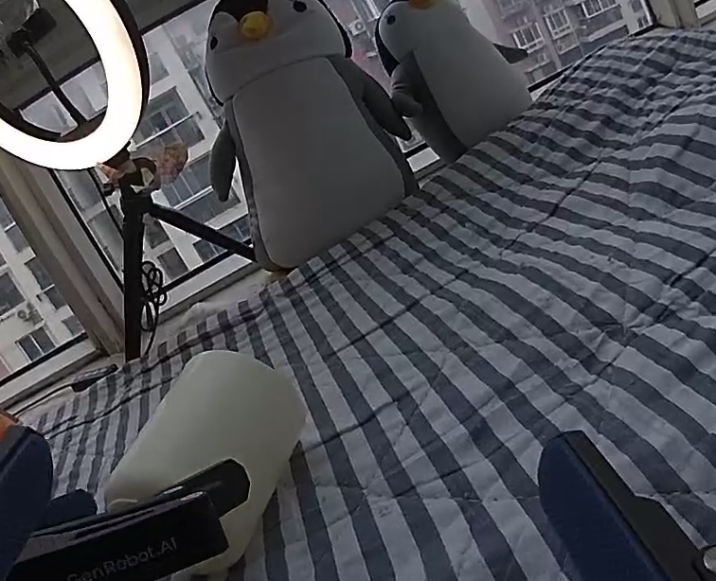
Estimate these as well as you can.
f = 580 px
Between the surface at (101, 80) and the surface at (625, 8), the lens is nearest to the surface at (101, 80).
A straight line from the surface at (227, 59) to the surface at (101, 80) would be 137 mm long.
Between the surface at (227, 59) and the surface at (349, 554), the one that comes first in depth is the surface at (349, 554).
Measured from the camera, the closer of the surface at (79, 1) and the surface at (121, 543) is the surface at (121, 543).
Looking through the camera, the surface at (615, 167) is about 403 mm away.
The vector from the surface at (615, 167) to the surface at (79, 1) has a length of 422 mm.
